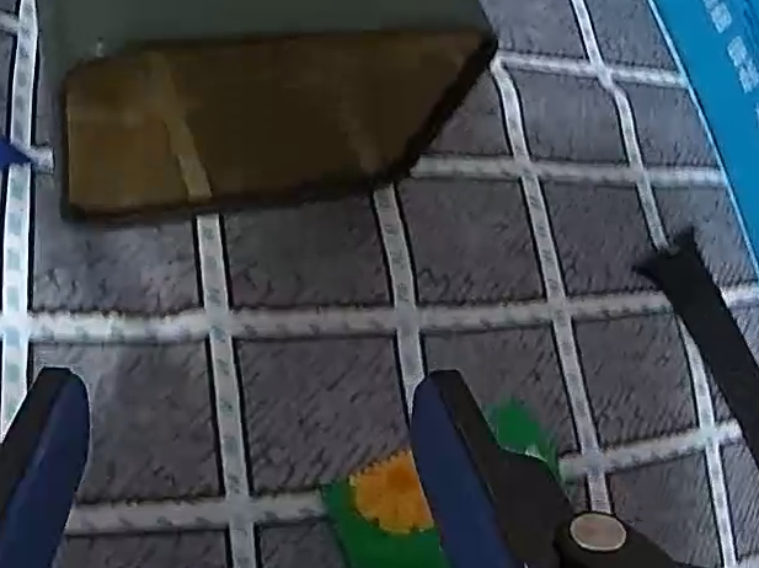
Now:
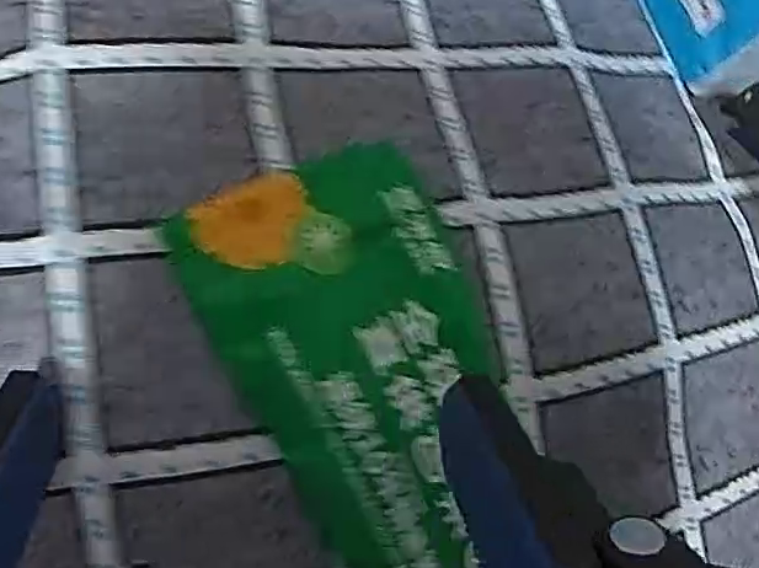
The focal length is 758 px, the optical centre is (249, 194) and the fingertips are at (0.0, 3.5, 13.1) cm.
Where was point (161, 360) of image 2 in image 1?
out of view
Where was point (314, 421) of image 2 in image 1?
out of view
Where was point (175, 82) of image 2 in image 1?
[335, 350]
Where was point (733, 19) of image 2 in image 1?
out of view
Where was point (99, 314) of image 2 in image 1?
out of view
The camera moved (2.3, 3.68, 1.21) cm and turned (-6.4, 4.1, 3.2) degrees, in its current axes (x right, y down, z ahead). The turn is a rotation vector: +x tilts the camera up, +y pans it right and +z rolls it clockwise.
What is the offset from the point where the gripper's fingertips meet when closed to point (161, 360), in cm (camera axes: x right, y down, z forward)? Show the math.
Match in image 1: out of view, so can't triangulate
Depth ≈ 12.8 cm
Right of the camera = (x − centre x) × depth / focal length = (161 − 249) × 12.8 / 758 = -1.5 cm
Down from the camera = (y − centre y) × depth / focal length = (360 − 194) × 12.8 / 758 = 2.8 cm
Offset = (right, down, depth) − fingertips = (-1.5, 2.8, 12.8) − (0.0, 3.5, 13.1) = (-1.5, -0.7, -0.3) cm
Between the fingers? yes
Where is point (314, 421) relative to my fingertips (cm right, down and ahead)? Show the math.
Match in image 1: out of view, so can't triangulate
Depth ≈ 12.9 cm
Right of the camera = (x − centre x) × depth / focal length = (314 − 249) × 12.9 / 758 = 1.1 cm
Down from the camera = (y − centre y) × depth / focal length = (421 − 194) × 12.9 / 758 = 3.9 cm
Offset = (right, down, depth) − fingertips = (1.1, 3.9, 12.9) − (0.0, 3.5, 13.1) = (1.1, 0.4, -0.2) cm
Between the fingers? yes
